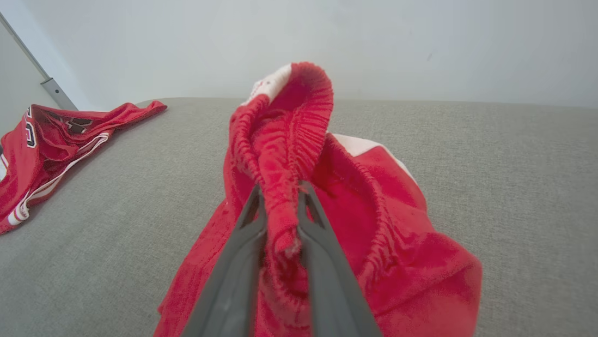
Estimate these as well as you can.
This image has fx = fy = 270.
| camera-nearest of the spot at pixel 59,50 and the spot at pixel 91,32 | The spot at pixel 91,32 |
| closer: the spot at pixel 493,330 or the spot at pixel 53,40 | The spot at pixel 493,330 |
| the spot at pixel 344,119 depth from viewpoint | 12 inches |
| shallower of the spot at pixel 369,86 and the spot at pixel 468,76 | The spot at pixel 468,76 |
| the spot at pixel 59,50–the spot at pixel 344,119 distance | 40 inches |
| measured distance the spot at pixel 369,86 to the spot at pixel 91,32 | 30 inches |
